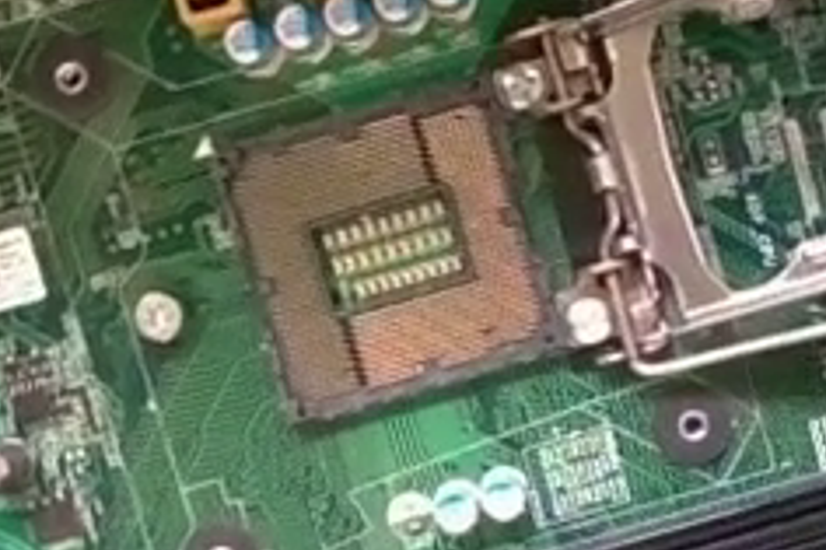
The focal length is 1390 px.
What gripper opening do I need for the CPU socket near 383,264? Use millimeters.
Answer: 40mm
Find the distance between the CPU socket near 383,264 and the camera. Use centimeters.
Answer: 20.8cm
